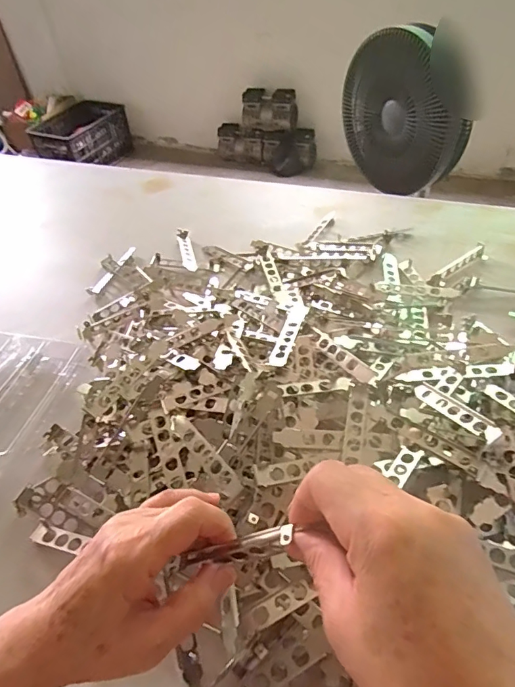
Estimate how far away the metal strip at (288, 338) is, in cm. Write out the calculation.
Opposite edges: (301, 303), (275, 367)
Actual span ≈ 8.4 cm
Span in pixels = √((301 − 275)² + (367 − 303)²) = 69 px
Focal length ≈ 460 px
Depth = focal length × actual span / span in pixels = 460 × 8.4 / 69 = 56.0 cm
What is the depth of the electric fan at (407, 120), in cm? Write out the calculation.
Opposite edges: (410, 23), (410, 196)
Actual span ≈ 37.2 cm
Span in pixels = 196 − 23 = 173 px
Depth = focal length × actual span / span in pixels = 460 × 37.2 / 173 = 98.9 cm
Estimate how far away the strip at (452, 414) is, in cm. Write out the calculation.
Opposite edges: (417, 386), (498, 439)
Actual span ≈ 9.6 cm
Span in pixels = √((498 − 417)² + (439 − 386)²) = 97 px
Depth = focal length × actual span / span in pixels = 460 × 9.6 / 97 = 45.5 cm
